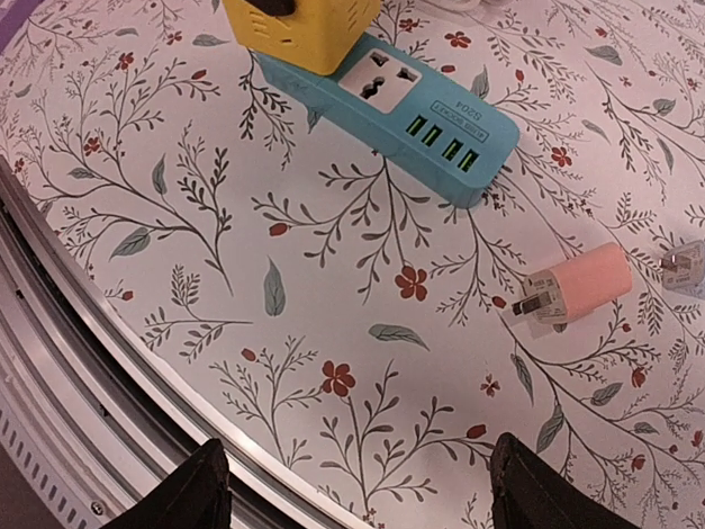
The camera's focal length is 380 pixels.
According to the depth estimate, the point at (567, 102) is 212mm from the camera.
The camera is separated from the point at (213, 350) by 199mm.
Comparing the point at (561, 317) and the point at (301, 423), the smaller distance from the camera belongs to the point at (561, 317).
